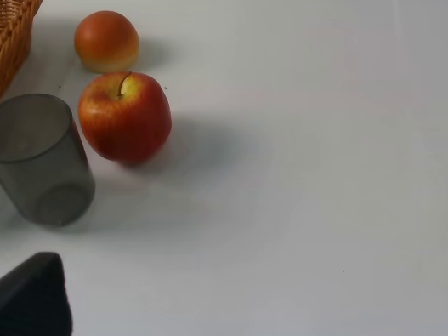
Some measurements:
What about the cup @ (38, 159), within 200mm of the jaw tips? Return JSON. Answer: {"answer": false}
